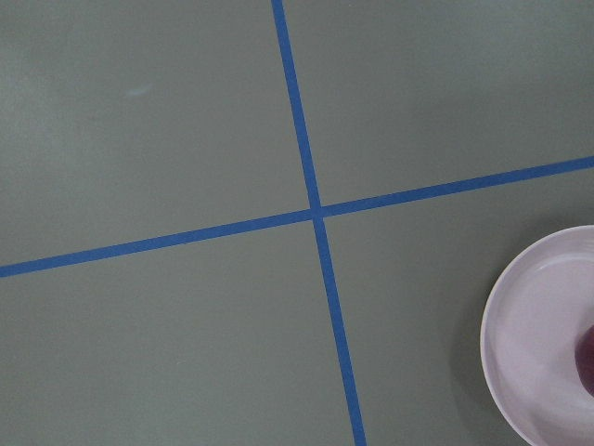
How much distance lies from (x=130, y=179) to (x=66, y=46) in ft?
0.47

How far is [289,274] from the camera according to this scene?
389 millimetres

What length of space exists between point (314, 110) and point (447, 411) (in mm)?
295

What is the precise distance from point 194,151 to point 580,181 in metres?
0.35

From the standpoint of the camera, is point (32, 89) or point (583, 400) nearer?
point (583, 400)

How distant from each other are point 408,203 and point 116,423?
1.077ft

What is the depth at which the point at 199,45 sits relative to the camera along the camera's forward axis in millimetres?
405

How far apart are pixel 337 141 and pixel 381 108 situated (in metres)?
0.05

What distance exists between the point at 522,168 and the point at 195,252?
307mm

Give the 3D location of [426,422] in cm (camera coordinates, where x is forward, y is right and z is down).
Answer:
(37.9, 11.4, 17.4)

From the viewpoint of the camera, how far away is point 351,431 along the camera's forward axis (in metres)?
0.38

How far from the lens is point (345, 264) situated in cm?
38.9

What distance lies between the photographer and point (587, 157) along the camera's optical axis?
39.1cm

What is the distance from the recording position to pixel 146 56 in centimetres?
40.6

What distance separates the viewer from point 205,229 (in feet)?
1.29

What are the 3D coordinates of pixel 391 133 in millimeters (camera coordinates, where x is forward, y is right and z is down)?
(396, 87, -84)

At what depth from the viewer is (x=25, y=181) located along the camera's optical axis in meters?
0.40

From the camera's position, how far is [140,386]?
386 millimetres

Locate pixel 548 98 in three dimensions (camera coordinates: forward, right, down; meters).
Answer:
(0.396, 0.232, -0.117)
